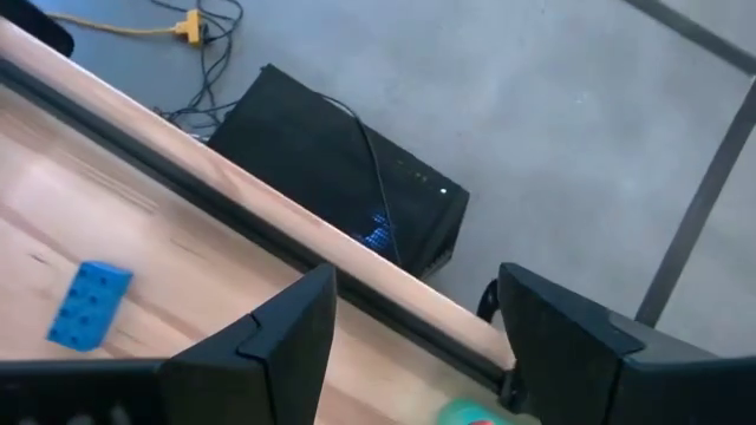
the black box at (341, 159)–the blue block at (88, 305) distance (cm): 46.4
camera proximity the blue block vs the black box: blue block
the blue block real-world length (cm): 6.8
